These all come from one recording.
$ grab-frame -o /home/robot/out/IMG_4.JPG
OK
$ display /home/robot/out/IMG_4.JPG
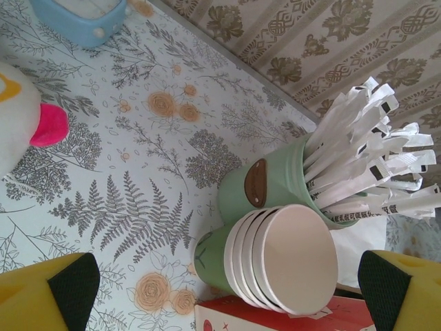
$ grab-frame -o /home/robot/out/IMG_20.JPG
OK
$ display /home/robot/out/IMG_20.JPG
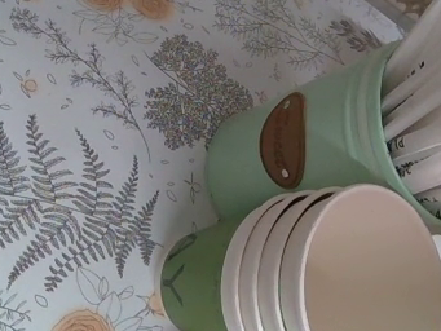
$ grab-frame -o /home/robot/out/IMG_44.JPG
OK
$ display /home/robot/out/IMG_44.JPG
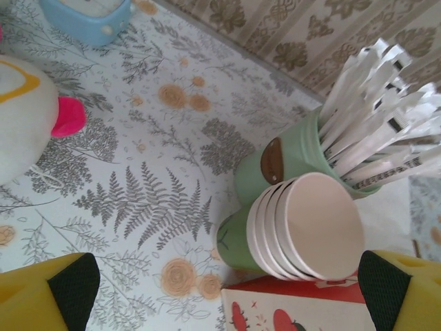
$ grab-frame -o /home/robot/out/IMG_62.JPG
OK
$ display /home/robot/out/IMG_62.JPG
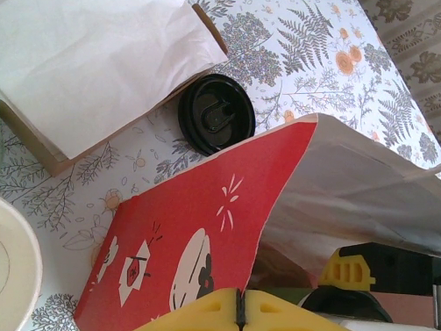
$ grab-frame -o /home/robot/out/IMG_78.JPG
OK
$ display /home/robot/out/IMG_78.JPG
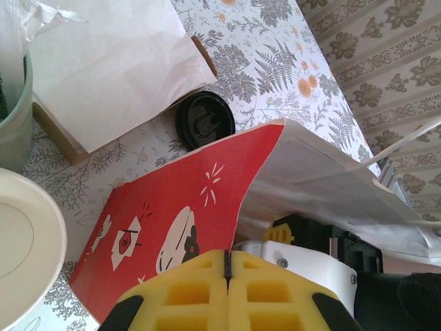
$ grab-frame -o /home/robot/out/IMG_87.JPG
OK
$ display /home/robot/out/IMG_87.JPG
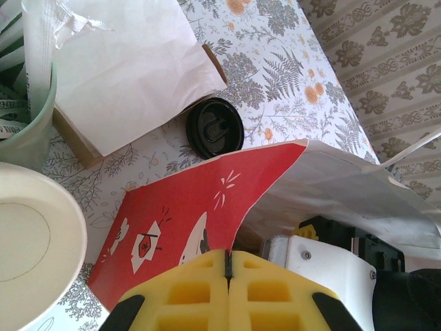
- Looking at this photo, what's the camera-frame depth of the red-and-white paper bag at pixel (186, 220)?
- 14.7 centimeters.
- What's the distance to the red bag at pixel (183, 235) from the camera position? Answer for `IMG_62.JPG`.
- 15.4 centimeters.
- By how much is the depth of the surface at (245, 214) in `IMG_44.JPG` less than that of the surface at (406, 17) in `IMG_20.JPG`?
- 27.9 centimeters.
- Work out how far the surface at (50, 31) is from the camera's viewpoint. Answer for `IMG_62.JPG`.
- 29.8 centimeters.
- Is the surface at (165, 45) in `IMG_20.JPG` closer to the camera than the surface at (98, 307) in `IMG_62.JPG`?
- No.
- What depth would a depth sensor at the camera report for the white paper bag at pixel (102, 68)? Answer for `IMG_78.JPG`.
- 29.3 centimeters.
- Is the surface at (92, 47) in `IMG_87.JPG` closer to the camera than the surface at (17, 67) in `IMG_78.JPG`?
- No.
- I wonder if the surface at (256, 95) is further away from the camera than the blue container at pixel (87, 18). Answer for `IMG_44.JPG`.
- Yes.
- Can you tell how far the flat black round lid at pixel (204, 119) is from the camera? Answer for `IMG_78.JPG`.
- 38.6 centimeters.
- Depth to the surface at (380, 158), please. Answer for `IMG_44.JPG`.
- 20.9 centimeters.
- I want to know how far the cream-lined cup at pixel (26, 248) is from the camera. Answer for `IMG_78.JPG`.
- 22.1 centimeters.
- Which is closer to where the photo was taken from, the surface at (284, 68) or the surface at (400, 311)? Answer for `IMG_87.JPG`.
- The surface at (400, 311).
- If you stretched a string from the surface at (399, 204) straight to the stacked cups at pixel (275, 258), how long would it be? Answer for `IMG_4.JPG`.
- 10.9 centimeters.
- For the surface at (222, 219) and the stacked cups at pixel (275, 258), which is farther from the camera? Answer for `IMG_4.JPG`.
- The surface at (222, 219).
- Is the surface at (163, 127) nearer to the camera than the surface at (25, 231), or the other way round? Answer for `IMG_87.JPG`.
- The surface at (25, 231).
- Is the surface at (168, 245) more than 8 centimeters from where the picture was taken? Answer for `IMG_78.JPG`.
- Yes.
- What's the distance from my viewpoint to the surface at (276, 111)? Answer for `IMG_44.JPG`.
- 47.1 centimeters.
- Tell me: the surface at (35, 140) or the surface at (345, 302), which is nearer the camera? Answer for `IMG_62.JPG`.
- The surface at (345, 302).
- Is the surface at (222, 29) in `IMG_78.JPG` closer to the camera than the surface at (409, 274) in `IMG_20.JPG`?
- No.
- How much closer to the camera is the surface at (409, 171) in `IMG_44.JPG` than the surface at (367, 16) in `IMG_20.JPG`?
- 31.3 centimeters.
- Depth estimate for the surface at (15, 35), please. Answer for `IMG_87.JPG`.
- 16.6 centimeters.
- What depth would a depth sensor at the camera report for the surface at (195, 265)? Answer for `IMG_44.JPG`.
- 31.5 centimeters.
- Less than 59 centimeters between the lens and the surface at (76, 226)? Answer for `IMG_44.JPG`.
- Yes.
